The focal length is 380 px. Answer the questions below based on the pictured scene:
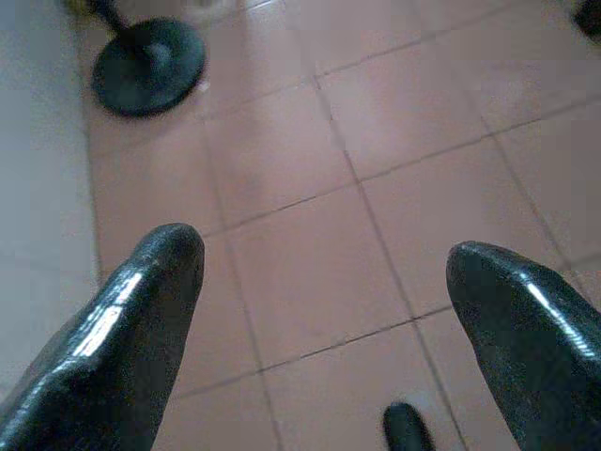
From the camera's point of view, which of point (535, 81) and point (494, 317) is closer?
point (494, 317)

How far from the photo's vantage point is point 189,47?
37.25 inches

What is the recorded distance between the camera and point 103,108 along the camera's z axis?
36.22 inches

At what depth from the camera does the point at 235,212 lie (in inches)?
32.23

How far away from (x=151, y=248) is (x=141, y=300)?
0.017m

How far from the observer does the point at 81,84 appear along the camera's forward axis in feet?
3.208

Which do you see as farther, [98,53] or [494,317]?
[98,53]

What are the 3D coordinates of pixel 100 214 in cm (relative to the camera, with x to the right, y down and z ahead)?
(-44.5, -2.2, 83.3)

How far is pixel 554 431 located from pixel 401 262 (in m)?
0.695

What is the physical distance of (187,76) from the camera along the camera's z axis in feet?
3.018

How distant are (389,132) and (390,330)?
1.405 ft

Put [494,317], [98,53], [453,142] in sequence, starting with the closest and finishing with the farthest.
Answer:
[494,317] < [453,142] < [98,53]

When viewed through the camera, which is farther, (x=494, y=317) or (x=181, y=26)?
(x=181, y=26)

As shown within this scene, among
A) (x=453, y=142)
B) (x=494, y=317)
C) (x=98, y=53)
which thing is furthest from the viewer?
(x=98, y=53)

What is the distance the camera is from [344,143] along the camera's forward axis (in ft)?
2.791

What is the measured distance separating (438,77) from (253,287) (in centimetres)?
63.8

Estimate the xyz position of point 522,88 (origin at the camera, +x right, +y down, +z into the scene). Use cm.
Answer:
(49.9, -31.1, 87.3)

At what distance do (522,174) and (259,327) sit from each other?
62.5 cm

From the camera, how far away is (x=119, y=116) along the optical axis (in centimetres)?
91.0

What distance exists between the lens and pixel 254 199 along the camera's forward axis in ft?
2.708

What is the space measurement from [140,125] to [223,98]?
204 millimetres

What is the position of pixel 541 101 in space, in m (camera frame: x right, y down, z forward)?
(0.536, -0.280, 0.863)

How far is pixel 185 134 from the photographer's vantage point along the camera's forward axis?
0.884 metres
